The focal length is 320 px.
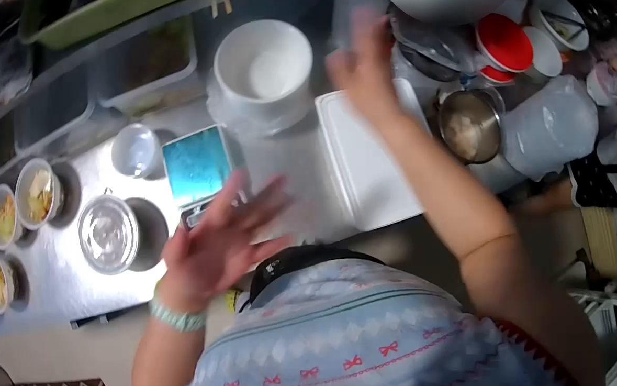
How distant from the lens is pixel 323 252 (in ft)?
2.140

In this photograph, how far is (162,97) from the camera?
657mm

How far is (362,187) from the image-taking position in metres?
0.546

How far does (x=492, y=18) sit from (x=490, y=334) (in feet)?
2.371

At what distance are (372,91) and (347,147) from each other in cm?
17.4

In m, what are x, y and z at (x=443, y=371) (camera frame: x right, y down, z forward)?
(0.098, 0.134, 0.198)

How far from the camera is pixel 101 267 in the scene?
0.560m

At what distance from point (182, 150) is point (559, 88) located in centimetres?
80.2

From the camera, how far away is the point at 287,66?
543 mm

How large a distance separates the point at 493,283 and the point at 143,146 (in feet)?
2.227

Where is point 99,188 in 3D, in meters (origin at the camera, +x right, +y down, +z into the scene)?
(-0.502, -0.006, 0.654)

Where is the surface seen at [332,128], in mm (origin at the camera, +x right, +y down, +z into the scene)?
(43, -114, 564)

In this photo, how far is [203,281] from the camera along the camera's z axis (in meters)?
0.318

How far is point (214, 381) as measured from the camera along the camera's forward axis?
10.27 inches

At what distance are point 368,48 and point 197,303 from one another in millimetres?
373

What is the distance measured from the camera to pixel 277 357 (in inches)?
10.69

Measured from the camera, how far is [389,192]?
0.541 meters

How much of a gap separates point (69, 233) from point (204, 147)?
16.98 inches
